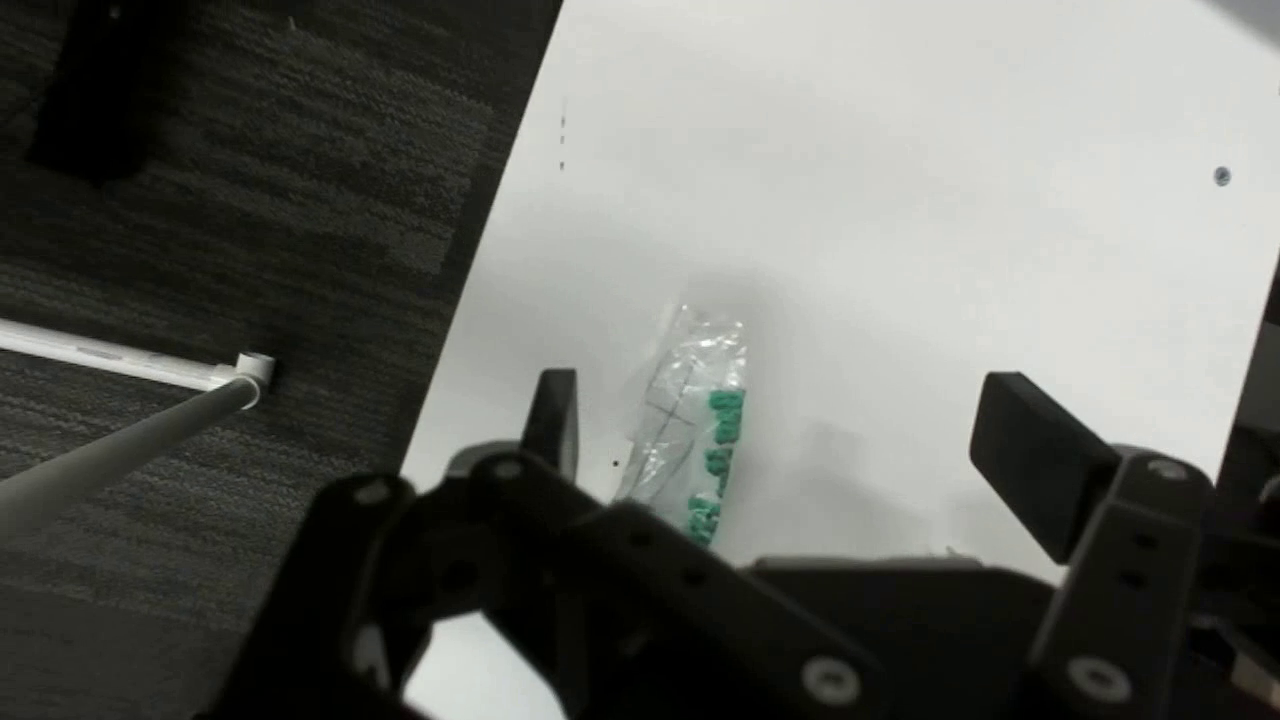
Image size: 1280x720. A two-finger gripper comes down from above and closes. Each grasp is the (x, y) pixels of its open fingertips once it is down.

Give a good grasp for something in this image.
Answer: [[622, 395], [755, 430]]

